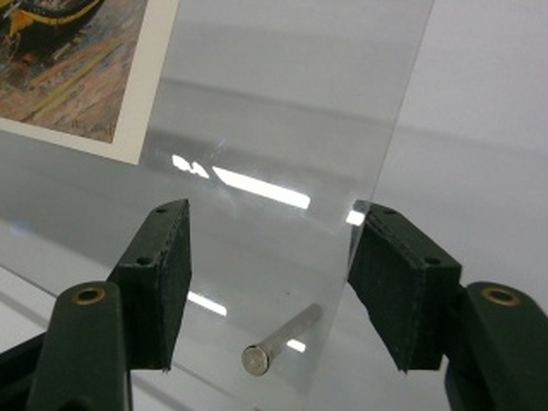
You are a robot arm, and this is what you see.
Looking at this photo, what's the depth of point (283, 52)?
Approximately 0.284 m.
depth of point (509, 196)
Approximately 0.191 m.
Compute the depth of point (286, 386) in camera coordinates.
Approximately 0.143 m.
